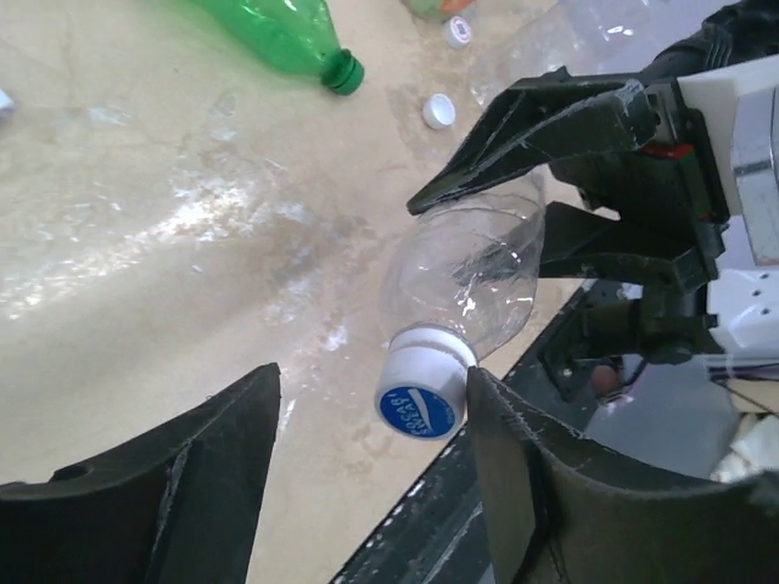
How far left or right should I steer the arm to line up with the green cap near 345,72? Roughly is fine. left: 3cm
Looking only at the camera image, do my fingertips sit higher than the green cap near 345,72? no
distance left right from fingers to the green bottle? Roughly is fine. left: 7cm
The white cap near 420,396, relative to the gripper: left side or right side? right
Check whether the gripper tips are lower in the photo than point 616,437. no
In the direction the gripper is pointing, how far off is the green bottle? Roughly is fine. about 28cm
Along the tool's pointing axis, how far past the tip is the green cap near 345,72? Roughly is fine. about 30cm
